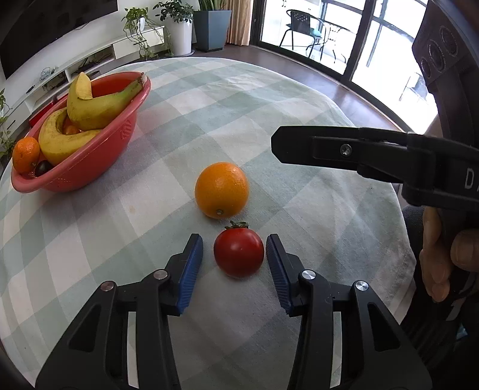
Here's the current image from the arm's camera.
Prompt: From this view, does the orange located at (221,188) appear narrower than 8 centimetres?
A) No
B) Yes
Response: B

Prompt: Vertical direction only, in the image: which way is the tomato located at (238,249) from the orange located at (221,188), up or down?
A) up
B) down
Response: B

